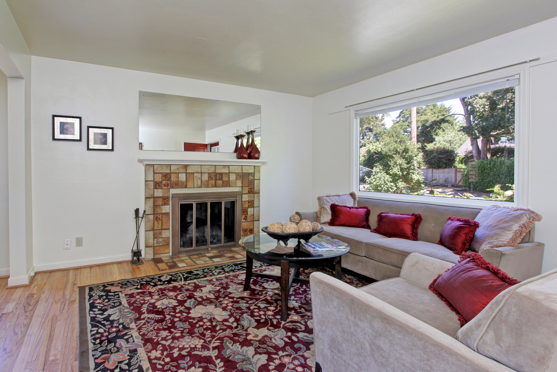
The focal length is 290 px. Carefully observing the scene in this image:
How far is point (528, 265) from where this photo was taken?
7.59 feet

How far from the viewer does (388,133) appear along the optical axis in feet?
13.0

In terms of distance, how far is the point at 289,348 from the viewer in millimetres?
1877

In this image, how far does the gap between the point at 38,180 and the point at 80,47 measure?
153 cm

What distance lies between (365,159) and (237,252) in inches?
88.7

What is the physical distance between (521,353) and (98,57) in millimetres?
4057

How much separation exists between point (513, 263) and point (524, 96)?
1482mm

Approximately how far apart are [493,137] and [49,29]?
13.9 ft

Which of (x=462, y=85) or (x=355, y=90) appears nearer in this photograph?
(x=462, y=85)

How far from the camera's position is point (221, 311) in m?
2.35

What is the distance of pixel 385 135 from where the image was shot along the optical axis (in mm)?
4004

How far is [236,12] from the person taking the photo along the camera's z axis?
231 cm

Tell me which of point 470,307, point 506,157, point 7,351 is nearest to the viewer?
point 470,307

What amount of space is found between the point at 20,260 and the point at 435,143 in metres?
4.52

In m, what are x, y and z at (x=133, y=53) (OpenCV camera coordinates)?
(-1.55, -1.41, 3.13)

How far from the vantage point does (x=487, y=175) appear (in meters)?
2.95

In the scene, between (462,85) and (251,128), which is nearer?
(462,85)

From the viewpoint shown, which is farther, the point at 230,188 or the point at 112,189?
the point at 230,188

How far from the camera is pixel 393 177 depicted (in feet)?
12.9

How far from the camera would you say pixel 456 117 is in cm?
317

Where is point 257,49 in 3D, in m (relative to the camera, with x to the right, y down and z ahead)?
(-0.22, -1.40, 3.03)

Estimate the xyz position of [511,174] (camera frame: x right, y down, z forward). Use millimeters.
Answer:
(2191, -108, 2766)

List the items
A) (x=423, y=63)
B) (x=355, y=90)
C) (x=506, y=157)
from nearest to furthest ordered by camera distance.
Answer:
1. (x=506, y=157)
2. (x=423, y=63)
3. (x=355, y=90)
